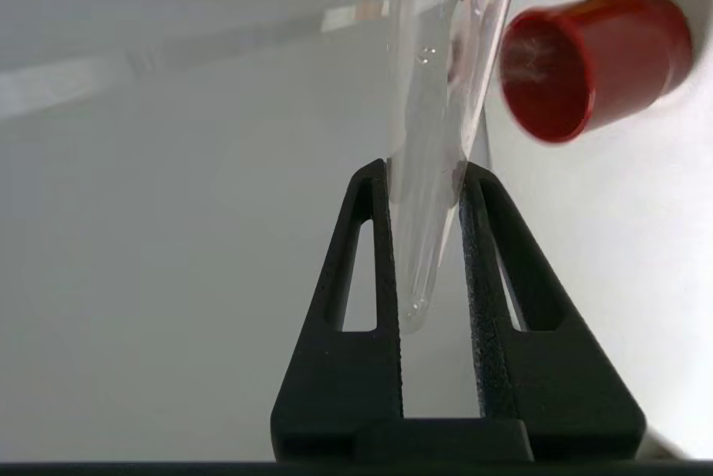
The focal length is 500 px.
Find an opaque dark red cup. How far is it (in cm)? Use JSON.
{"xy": [597, 51], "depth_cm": 26.2}
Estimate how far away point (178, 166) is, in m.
0.420
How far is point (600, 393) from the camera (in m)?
0.070
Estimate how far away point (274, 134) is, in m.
0.444
